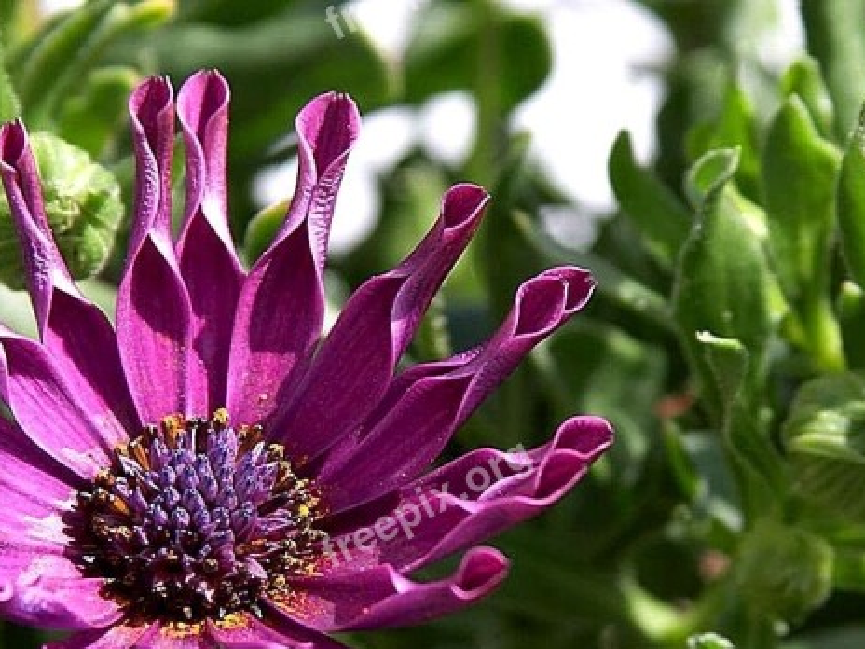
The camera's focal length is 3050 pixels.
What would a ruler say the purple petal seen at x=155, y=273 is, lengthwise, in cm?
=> 2.2 cm
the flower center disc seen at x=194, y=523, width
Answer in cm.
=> 1.7 cm
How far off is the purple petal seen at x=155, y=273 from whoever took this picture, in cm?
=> 19.3 cm
